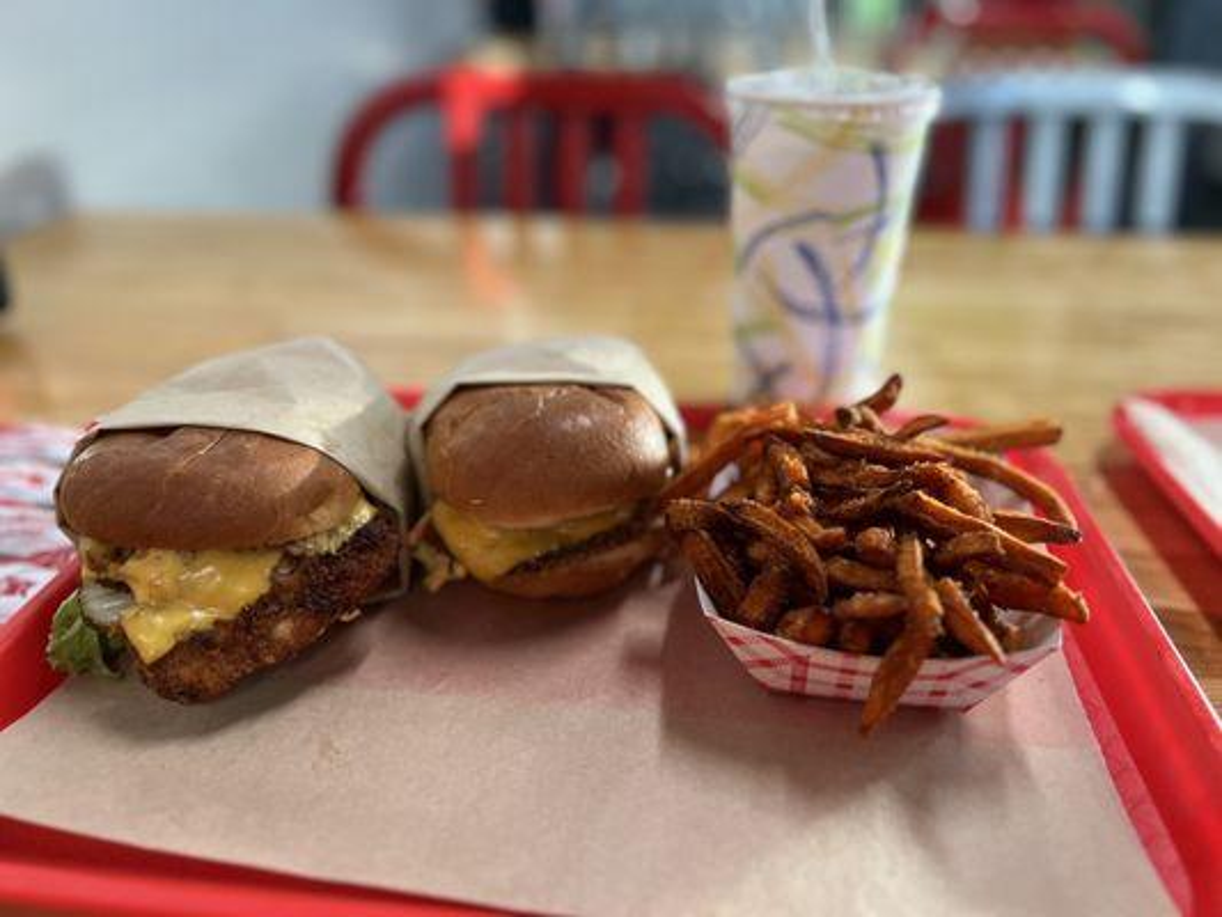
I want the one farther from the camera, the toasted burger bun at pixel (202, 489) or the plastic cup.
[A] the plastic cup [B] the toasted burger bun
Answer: A
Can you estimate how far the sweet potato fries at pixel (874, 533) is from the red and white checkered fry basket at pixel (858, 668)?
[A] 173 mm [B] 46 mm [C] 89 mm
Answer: B
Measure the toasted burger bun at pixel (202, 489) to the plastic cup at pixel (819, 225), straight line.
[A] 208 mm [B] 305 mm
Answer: B
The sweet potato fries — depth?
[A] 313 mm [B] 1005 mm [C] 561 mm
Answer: C
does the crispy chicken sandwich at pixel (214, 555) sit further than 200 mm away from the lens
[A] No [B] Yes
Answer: B
